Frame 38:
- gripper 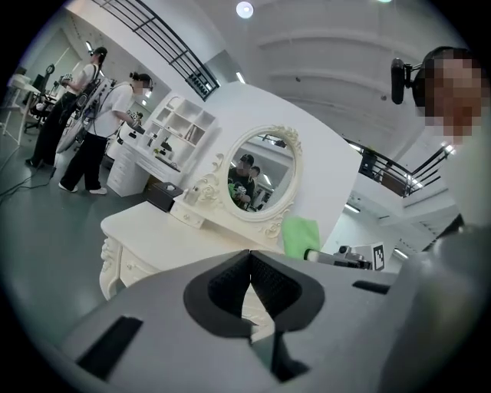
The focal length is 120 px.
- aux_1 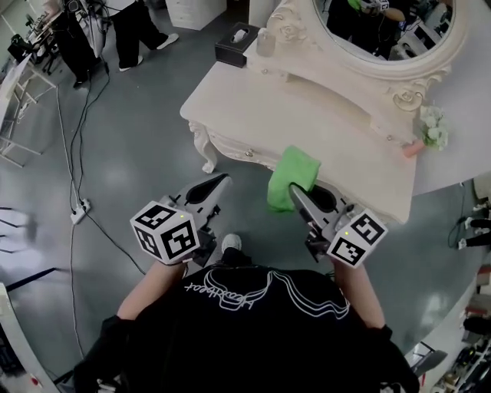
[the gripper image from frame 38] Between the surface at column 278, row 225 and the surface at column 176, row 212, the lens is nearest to the surface at column 176, row 212.
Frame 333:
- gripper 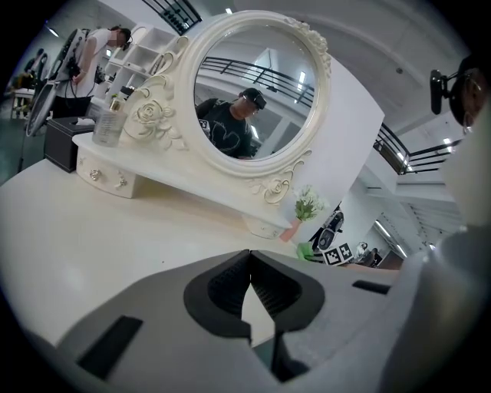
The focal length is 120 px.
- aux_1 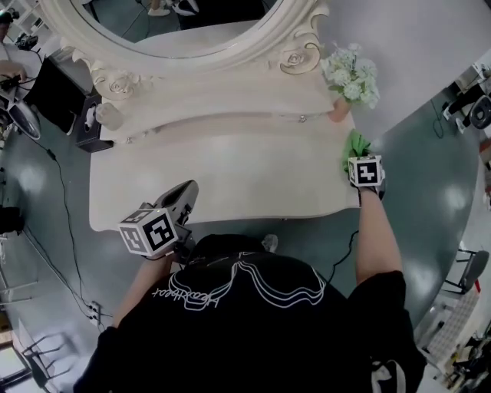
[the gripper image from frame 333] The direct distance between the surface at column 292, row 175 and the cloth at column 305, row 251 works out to 13.9 in.
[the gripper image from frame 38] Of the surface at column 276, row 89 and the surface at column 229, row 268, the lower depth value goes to the surface at column 229, row 268.
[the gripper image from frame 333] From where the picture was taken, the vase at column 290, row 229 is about 20.4 in away.
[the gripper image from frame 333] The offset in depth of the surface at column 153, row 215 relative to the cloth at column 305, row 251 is -9.8 in.
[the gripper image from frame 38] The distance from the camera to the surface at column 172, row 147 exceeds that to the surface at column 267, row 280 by 98.3 in.
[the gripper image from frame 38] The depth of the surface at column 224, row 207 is 27.4 in.
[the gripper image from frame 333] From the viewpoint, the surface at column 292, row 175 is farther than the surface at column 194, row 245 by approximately 10.3 in.
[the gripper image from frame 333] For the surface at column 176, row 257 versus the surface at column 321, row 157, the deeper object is the surface at column 321, row 157.
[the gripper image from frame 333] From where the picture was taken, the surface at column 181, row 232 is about 9.5 in away.
